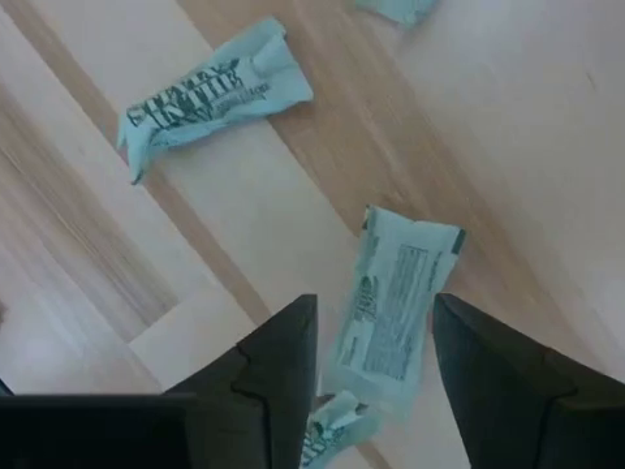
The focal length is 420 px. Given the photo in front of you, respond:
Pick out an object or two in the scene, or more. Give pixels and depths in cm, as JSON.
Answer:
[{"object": "flat sachet", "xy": [393, 313], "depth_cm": 12.2}]

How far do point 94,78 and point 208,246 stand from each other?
61 mm

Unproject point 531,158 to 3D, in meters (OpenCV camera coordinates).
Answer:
(0.060, -0.021, 0.112)

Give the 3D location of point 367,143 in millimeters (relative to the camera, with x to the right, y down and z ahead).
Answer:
(16, -26, 120)

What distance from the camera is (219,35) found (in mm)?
122

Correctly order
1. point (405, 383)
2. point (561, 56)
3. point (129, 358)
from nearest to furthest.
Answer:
point (561, 56)
point (405, 383)
point (129, 358)

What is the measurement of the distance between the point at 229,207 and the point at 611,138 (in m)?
0.109

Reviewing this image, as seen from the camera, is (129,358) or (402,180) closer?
(402,180)

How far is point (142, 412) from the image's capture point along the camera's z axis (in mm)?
36

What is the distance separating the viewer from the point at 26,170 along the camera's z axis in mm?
143

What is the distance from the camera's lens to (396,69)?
11.4 cm

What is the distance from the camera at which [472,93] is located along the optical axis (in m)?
0.112

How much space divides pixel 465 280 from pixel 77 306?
0.131 meters

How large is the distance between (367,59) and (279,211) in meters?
0.050

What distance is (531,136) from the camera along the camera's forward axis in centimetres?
11.1

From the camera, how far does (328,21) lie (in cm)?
11.5

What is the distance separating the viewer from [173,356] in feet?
0.486

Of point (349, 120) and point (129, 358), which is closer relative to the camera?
point (349, 120)
